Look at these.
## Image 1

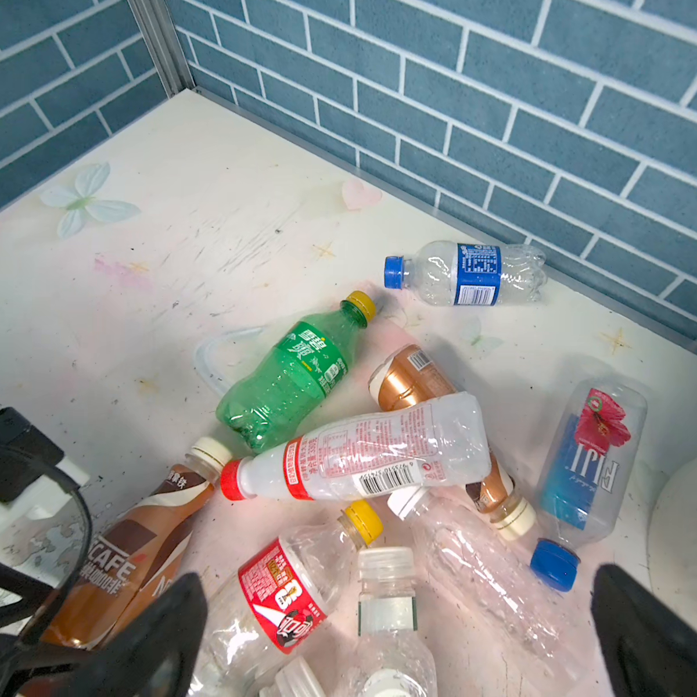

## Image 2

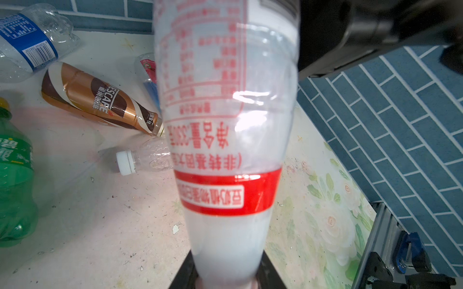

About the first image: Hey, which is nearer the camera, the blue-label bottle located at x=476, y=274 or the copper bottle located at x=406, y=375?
the copper bottle
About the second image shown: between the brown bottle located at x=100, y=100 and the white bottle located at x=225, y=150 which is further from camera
the brown bottle
